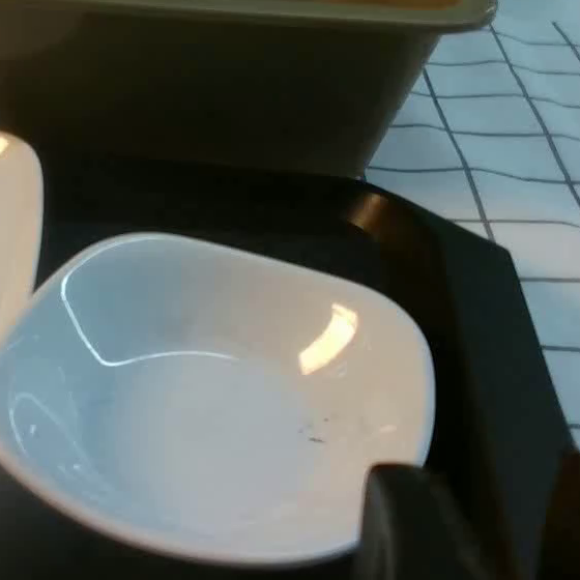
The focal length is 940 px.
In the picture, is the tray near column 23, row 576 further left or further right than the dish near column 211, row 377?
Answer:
Left
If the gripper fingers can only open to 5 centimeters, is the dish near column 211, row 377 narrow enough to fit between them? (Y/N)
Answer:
N
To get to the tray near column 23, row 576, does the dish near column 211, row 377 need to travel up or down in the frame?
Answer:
Down
